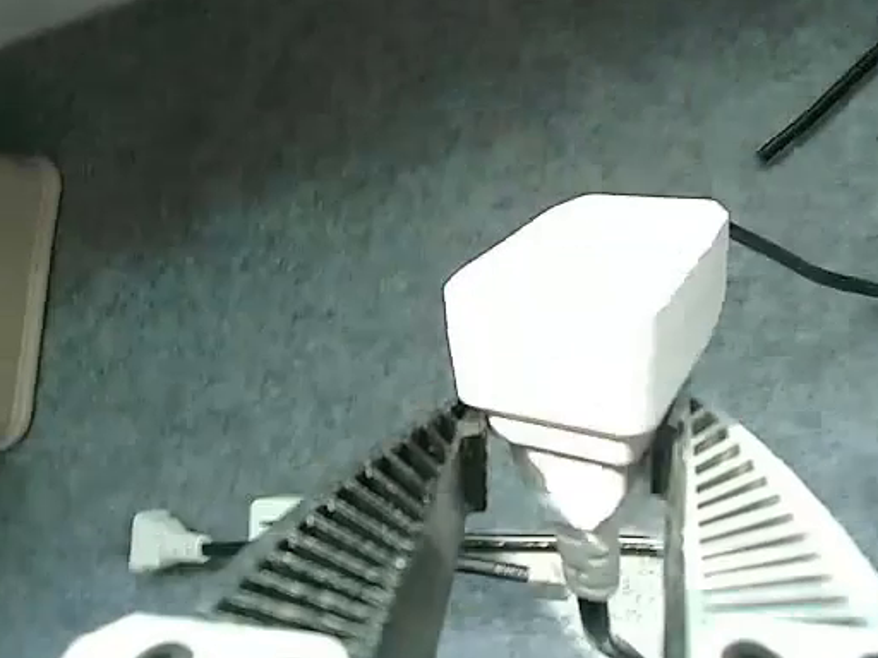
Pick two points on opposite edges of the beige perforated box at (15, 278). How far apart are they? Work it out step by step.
Real size ≈ 12.6 cm
Opposite edges: (15, 161), (15, 441)
Size in the image = 441 - 161 = 280 px
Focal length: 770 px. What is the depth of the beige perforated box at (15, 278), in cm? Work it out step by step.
Depth = focal length × real size / size in the image = 770 × 12.6 / 280 = 34.6 cm
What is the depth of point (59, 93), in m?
0.371
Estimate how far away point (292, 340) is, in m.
0.308
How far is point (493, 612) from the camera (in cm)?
26.7
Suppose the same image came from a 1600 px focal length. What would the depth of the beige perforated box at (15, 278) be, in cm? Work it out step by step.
Depth = focal length × real size / size in the image = 1600 × 12.6 / 280 = 72.0 cm
